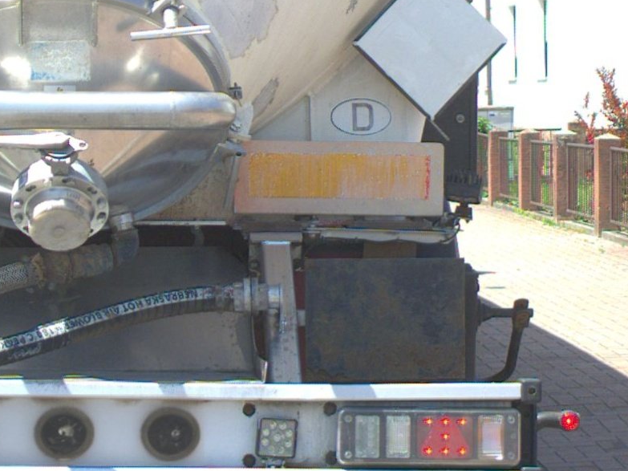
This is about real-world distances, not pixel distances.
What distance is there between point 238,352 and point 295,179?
474 mm

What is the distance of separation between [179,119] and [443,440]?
990 mm

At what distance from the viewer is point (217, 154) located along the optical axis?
22.4 ft

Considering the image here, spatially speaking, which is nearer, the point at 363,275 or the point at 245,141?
the point at 245,141

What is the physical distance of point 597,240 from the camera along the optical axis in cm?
2392

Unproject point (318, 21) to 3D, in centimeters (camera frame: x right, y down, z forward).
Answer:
(1, -54, 691)

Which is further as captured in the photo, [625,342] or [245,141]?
[625,342]

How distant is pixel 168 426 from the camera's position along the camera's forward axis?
258 inches

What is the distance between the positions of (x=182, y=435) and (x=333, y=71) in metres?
1.15

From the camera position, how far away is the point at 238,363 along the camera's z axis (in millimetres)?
7087

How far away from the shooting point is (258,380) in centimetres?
699

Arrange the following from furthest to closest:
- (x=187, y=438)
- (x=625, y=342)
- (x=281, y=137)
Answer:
1. (x=625, y=342)
2. (x=281, y=137)
3. (x=187, y=438)

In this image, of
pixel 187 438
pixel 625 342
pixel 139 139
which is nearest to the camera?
pixel 139 139

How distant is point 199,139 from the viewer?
6241mm

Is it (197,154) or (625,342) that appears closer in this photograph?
(197,154)

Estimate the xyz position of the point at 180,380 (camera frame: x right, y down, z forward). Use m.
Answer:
(-0.34, 0.37, 6.99)

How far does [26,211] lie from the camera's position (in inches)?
277

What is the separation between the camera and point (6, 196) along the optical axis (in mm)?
6889

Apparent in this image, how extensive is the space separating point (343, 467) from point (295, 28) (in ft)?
3.54

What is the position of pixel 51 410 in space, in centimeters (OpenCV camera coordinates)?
(-62, 41, 652)

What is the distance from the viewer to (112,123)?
620 cm

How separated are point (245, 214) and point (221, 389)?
0.49 m

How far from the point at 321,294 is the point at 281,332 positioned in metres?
0.38
